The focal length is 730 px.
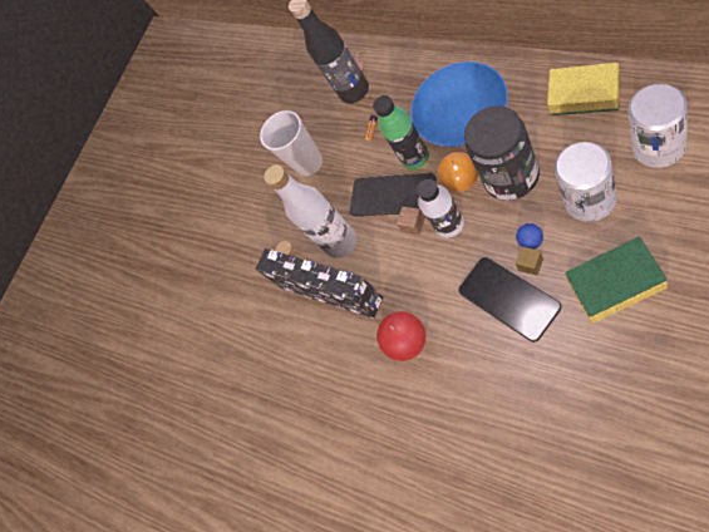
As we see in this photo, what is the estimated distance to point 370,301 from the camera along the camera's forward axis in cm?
109.9

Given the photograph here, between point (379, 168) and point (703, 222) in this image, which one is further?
point (379, 168)

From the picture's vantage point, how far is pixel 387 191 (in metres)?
1.20

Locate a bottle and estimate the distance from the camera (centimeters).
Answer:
[439,208], 105.3 centimeters

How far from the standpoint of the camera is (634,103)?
97.3 cm

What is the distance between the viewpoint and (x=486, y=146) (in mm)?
1003

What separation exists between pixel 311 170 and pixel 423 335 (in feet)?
1.28

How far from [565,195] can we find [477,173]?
163 mm

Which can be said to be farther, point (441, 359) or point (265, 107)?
point (265, 107)

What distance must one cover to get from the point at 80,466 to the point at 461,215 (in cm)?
75.1

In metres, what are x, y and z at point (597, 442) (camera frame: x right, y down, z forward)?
(0.314, 0.227, 0.937)

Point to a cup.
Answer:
[298,149]

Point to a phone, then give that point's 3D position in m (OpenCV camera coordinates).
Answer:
(385, 193), at (0.052, -0.119, 1.195)

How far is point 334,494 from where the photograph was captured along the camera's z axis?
104.6 centimetres

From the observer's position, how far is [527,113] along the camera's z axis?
1159 millimetres

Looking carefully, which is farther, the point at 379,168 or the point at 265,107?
the point at 265,107

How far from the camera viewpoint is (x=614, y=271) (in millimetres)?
976

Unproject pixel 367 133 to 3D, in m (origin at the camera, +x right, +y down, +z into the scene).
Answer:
(0.022, -0.228, 1.249)

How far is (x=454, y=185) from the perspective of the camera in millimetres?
1113

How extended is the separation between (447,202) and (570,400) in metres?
0.32

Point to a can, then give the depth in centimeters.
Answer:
[586,181], 95.8 centimeters
